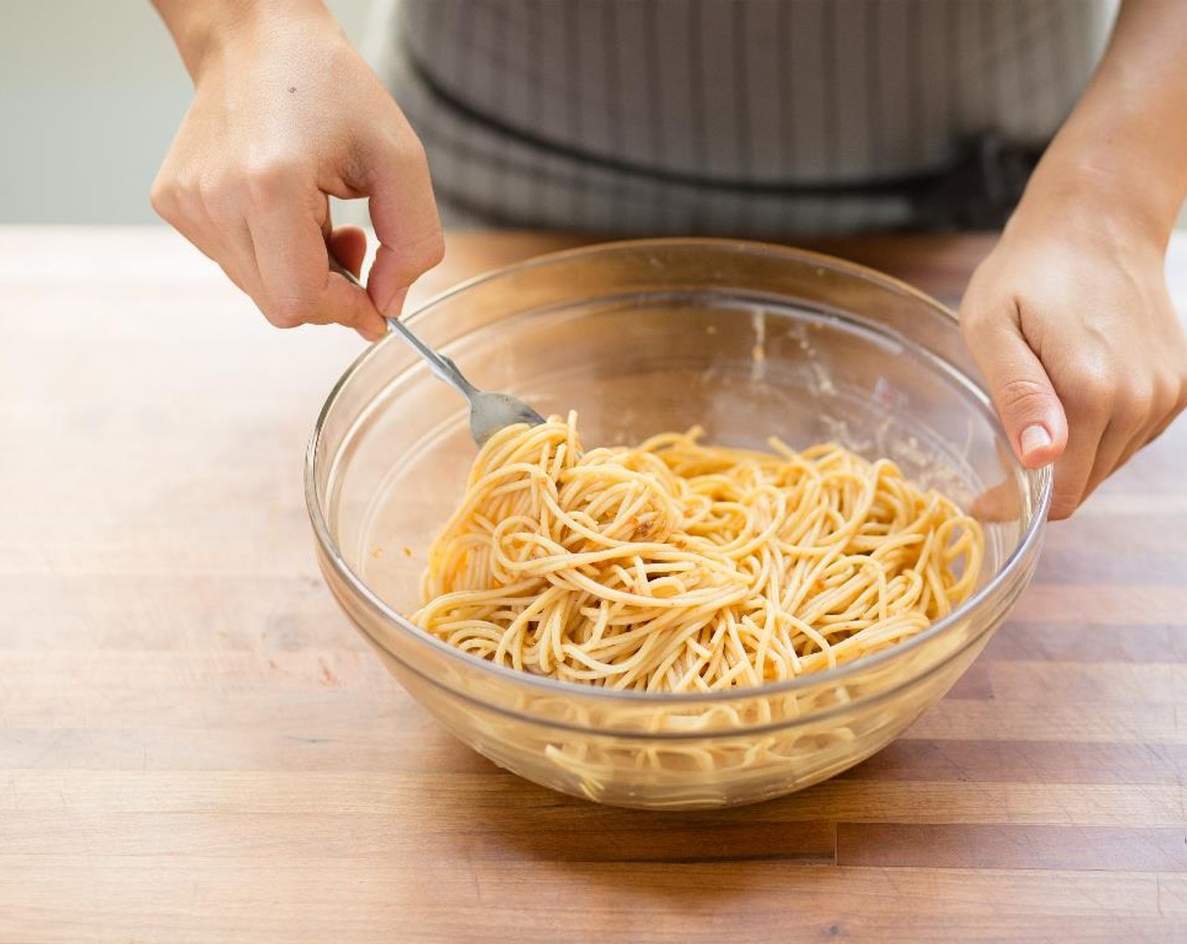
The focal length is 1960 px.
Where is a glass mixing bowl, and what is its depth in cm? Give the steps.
Location: (631, 394)
Opposite edges: (311, 512), (1047, 476)
Size in the image = √((1047 − 311)² + (512 − 476)²) = 737 px
True size ≈ 28.2 cm
Depth = focal length × true size / size in the image = 1960 × 28.2 / 737 = 75.0 cm
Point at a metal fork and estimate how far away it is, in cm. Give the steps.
Location: (448, 372)
Opposite edges: (330, 265), (537, 424)
Size in the image = √((537 − 330)² + (424 − 265)²) = 261 px
True size ≈ 9.4 cm
Depth = focal length × true size / size in the image = 1960 × 9.4 / 261 = 70.6 cm
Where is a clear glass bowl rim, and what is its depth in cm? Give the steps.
Location: (631, 694)
Opposite edges: (305, 485), (1047, 504)
Size in the image = √((1047 − 305)² + (504 − 485)²) = 742 px
True size ≈ 23.4 cm
Depth = focal length × true size / size in the image = 1960 × 23.4 / 742 = 61.8 cm
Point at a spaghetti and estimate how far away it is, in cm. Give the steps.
Location: (687, 560)
Opposite edges: (431, 560), (977, 560)
Size in the image = 977 − 431 = 546 px
True size ≈ 19.3 cm
Depth = focal length × true size / size in the image = 1960 × 19.3 / 546 = 69.3 cm
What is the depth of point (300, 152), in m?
0.638
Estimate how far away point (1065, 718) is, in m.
0.678
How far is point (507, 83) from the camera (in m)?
0.845
